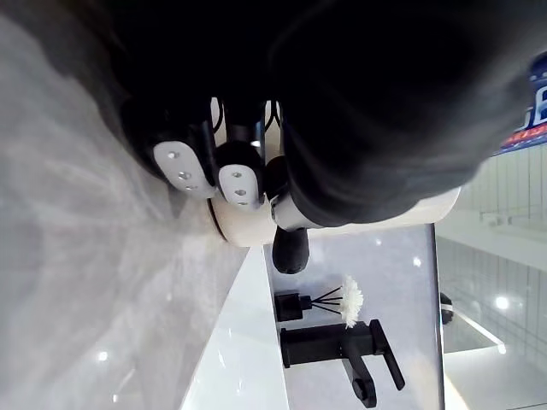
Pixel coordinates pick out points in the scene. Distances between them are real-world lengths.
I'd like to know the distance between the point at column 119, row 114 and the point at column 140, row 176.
Somewhere around 0.02 meters.

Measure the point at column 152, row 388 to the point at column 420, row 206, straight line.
Approximately 0.17 meters.

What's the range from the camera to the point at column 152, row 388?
About 0.10 meters.

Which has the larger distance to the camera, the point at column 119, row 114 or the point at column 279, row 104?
The more distant is the point at column 119, row 114.

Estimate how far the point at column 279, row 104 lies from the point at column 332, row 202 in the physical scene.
Best guess: 0.03 meters.

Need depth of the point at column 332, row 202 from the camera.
That's 0.07 meters.

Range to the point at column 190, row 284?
Its depth is about 0.13 meters.

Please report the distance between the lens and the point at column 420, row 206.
Somewhere near 0.16 meters.

